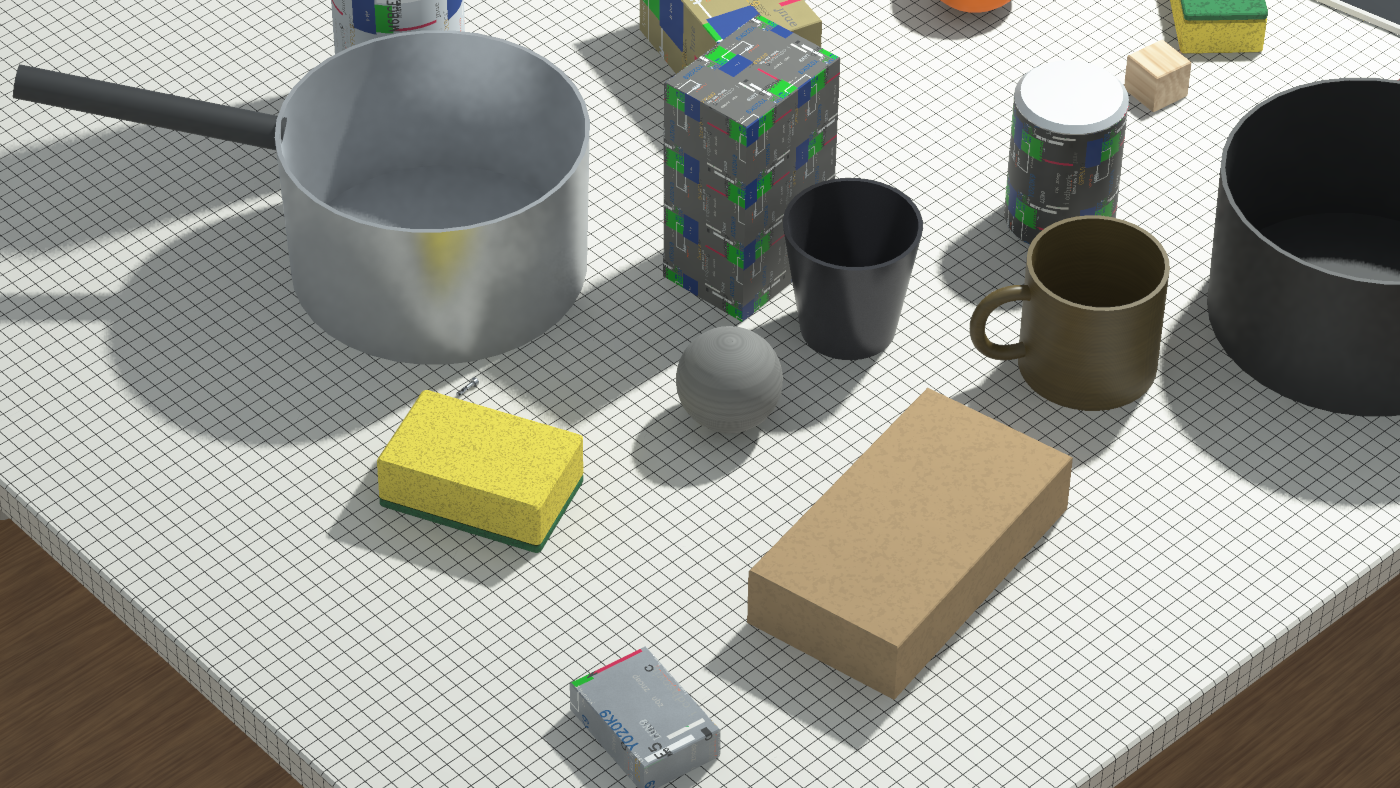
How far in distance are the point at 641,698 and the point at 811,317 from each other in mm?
334

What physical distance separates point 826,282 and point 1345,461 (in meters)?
0.34

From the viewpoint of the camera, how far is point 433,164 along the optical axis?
8.565 ft

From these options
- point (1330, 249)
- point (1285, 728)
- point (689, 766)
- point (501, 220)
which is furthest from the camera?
point (1285, 728)

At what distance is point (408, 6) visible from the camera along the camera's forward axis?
2539 millimetres

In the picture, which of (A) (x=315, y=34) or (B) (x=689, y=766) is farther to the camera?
(A) (x=315, y=34)

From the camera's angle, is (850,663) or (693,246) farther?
(693,246)

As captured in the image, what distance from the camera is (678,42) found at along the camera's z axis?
2666 mm

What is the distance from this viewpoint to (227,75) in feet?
8.81

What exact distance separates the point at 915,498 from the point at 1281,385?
0.28 metres

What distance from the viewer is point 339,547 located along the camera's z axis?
2.36 meters

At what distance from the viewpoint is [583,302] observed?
2.52m

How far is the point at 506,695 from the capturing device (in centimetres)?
227.4

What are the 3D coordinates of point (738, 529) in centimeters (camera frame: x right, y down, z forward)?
(2.4, 8.3, 237.4)

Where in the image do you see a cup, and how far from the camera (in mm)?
(851, 263), 2510 mm

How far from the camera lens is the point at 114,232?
256.6 cm

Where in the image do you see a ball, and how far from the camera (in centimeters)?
(729, 379), 238.8 centimeters

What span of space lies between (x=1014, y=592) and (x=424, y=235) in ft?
1.39

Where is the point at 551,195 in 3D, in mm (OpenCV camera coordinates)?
(-93, -124, 2423)
